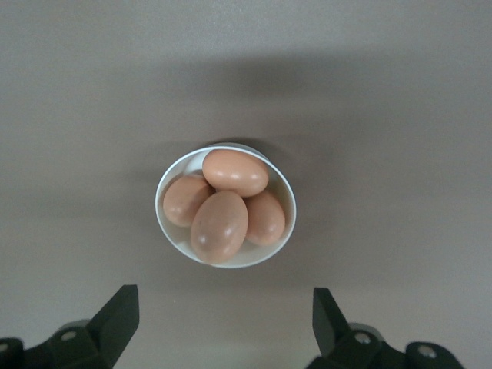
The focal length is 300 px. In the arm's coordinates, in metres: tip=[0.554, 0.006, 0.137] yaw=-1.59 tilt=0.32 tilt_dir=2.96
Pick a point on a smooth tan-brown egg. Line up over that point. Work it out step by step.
Smooth tan-brown egg: pixel (265, 211)
Going straight down, the gripper lands at: (238, 214)
Offset right in the image ≈ 0.022 m
Offset up in the image ≈ -0.003 m
Image right, in the arm's axes = (cos(yaw), sin(yaw)) = (cos(-1.59), sin(-1.59)) = (-0.019, -1.000)
Image up, in the arm's axes = (-sin(yaw), cos(yaw)) = (1.000, -0.019)
Move = offset right × image right + offset up × image up = 0.022 × (-0.019, -1.000) + (-0.003) × (1.000, -0.019) = (-0.003, -0.022) m
Target = tip + move = (0.554, 0.006) + (-0.003, -0.022) = (0.551, -0.016) m
Length of the move = √((-0.003)² + (-0.022)²) = 0.022 m
Lined up to begin with (within 0.02 m)? 0.022 ≥ 0.02, so no
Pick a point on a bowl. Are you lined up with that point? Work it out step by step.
Bowl: pixel (250, 255)
Going straight down, the gripper lands at: (238, 214)
Offset right in the image ≈ 0.008 m
Offset up in the image ≈ -0.052 m
Image right, in the arm's axes = (cos(yaw), sin(yaw)) = (cos(-1.59), sin(-1.59)) = (-0.019, -1.000)
Image up, in the arm's axes = (-sin(yaw), cos(yaw)) = (1.000, -0.019)
Move = offset right × image right + offset up × image up = 0.008 × (-0.019, -1.000) + (-0.052) × (1.000, -0.019) = (-0.052, -0.007) m
Target = tip + move = (0.554, 0.006) + (-0.052, -0.007) = (0.502, -0.001) m
Length of the move = √((-0.052)² + (-0.007)²) = 0.052 m
Lined up (within 0.02 m)? 0.052 ≥ 0.02, so no
